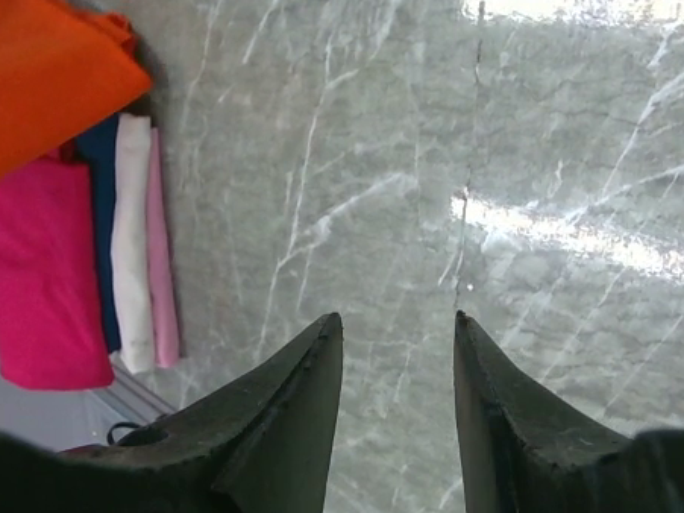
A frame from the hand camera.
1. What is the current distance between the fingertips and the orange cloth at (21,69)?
0.445 m
